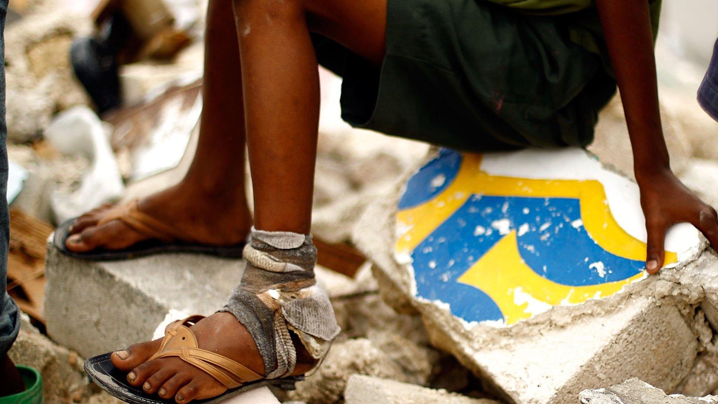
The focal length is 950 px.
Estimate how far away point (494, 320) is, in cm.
97.8
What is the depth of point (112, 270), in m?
1.078
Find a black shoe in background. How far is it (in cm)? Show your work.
Location: (96, 71)
Opposite edges: (81, 37), (113, 107)
Apparent size = √((113 - 81)² + (107 - 37)²) = 77 px
Physical size ≈ 14.4 cm
Distance from the camera = focal length × physical size / apparent size = 950 × 14.4 / 77 = 177.7 cm
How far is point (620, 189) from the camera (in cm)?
101.6
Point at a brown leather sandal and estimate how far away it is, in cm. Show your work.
Location: (191, 355)
Opposite edges: (85, 371), (314, 369)
Apparent size = √((314 - 85)² + (371 - 369)²) = 229 px
Physical size ≈ 20.7 cm
Distance from the camera = focal length × physical size / apparent size = 950 × 20.7 / 229 = 85.9 cm
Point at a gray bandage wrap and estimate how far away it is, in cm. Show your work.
Location: (282, 300)
Opposite edges: (272, 232), (293, 368)
Apparent size = √((293 - 272)² + (368 - 232)²) = 138 px
Physical size ≈ 13.2 cm
Distance from the camera = focal length × physical size / apparent size = 950 × 13.2 / 138 = 90.9 cm
